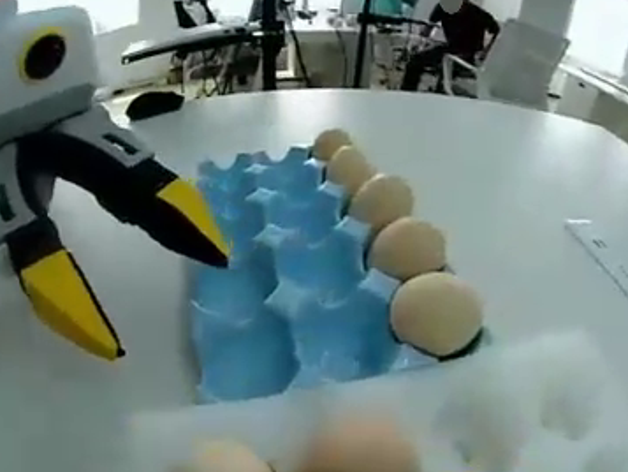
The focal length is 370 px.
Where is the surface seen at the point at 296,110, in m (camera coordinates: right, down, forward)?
(-0.030, -0.191, 0.539)

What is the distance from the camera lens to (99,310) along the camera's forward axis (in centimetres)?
11.5

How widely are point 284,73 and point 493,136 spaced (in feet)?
11.074

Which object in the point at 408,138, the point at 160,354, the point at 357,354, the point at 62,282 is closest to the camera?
the point at 62,282

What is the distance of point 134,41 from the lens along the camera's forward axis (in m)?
3.665

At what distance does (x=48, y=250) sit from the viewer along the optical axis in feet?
0.382

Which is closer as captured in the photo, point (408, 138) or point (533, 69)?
point (408, 138)

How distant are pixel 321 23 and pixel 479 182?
2356mm

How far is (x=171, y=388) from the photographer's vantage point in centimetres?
17.6

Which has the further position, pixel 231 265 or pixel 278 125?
pixel 278 125

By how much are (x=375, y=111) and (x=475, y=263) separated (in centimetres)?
35.7

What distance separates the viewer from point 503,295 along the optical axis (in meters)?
0.234

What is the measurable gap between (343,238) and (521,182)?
28.8 cm

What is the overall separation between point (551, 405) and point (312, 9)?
3.485m

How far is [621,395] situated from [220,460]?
0.193 metres

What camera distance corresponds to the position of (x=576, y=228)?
31.7 centimetres

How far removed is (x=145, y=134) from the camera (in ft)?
1.588

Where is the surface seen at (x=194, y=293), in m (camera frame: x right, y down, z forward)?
(-0.079, 0.035, 0.232)

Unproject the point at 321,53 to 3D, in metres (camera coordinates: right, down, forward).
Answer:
(0.011, -1.279, 2.371)

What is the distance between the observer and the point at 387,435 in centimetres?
10.4

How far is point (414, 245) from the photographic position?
0.196 m

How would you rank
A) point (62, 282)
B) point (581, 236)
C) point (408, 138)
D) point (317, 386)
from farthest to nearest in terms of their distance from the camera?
point (408, 138), point (581, 236), point (317, 386), point (62, 282)

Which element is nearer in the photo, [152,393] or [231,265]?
[152,393]
